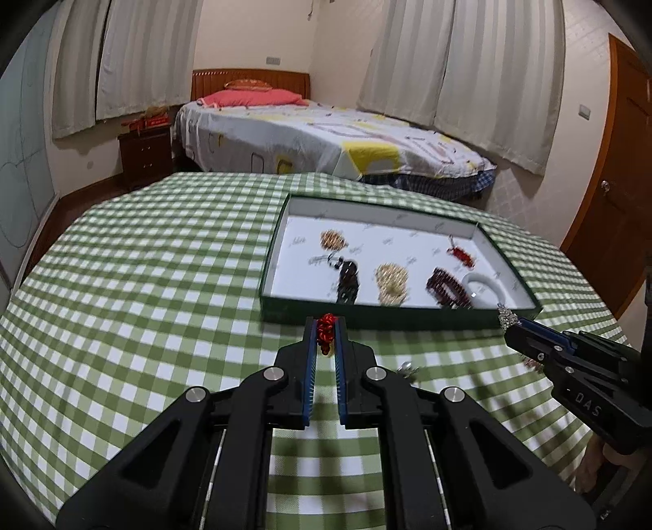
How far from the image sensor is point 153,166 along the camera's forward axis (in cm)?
157.9

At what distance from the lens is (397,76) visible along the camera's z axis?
1.56 metres

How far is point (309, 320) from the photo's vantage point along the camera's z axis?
0.387 ft

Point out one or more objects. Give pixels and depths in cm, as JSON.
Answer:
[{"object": "red knot charm", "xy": [325, 331], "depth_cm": 12.4}]

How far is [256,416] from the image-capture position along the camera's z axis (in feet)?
0.19

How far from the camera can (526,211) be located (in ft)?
4.28

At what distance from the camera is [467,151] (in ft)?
4.22

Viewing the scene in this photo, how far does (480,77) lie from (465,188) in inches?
34.69

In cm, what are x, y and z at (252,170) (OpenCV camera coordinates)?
(-27.8, -35.6, 88.5)

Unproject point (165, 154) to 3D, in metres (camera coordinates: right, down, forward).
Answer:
(-1.307, -0.889, 1.599)

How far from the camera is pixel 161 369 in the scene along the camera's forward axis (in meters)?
0.16

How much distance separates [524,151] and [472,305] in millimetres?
1605

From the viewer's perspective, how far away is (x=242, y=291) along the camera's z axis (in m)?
0.24

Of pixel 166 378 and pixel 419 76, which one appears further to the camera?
pixel 419 76

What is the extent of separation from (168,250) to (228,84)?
228.9 centimetres

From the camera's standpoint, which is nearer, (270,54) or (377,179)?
(377,179)

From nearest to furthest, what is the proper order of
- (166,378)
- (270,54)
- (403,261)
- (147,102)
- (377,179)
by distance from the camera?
(166,378)
(403,261)
(377,179)
(147,102)
(270,54)

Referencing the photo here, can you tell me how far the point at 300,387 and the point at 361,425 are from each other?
0.077 feet
